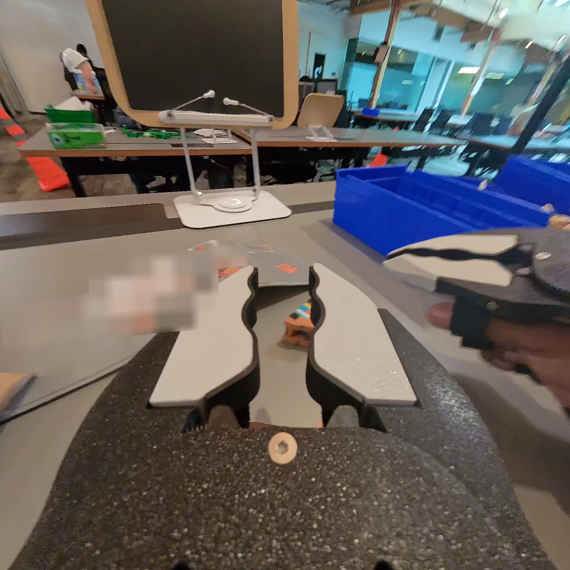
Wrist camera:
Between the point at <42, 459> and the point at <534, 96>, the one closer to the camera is the point at <42, 459>.
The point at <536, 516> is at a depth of 168 millimeters.
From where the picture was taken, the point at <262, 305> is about 303 millimeters away.
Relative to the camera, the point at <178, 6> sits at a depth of 374 millimeters.
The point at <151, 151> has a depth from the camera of 1379 millimeters.
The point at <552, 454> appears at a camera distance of 200 millimeters.
